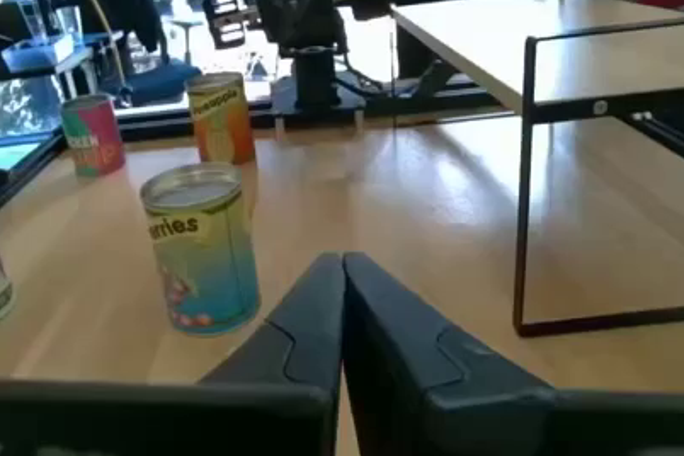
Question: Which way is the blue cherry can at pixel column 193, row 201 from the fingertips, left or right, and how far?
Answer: From here, 6.9 cm to the left.

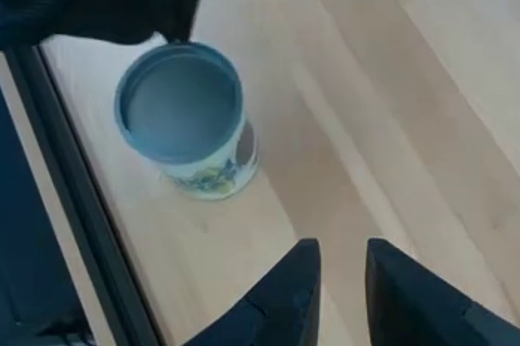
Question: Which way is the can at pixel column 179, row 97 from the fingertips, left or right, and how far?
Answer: From here, 6.9 cm to the left.

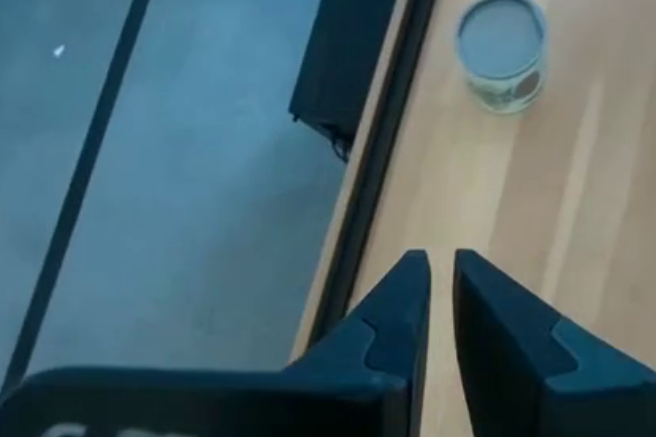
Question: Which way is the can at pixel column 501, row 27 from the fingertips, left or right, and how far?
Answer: From here, 6.7 cm to the right.

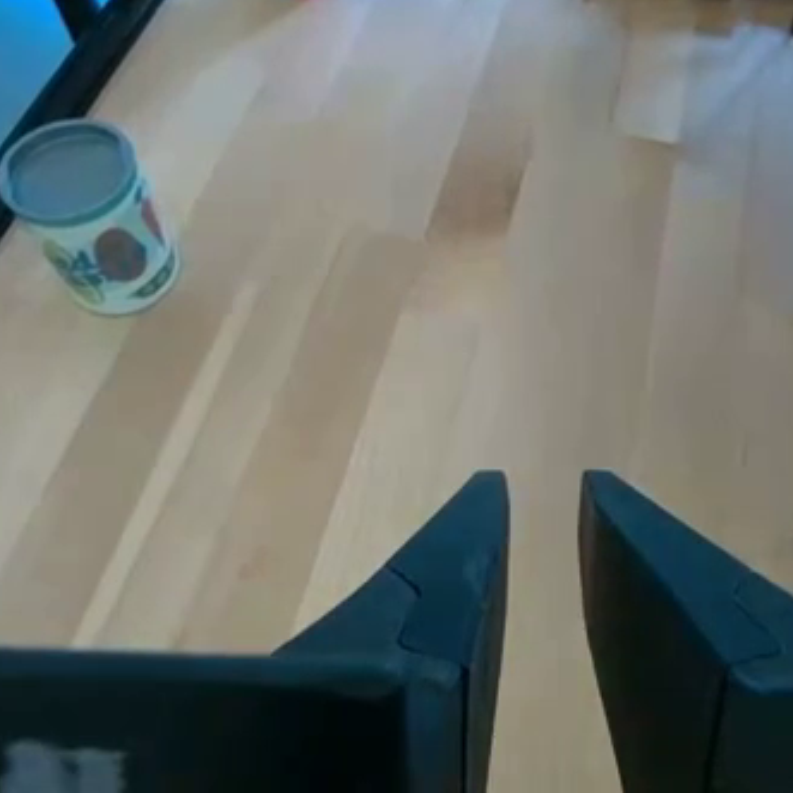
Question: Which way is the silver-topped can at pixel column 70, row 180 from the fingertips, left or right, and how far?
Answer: From here, 20.8 cm to the left.

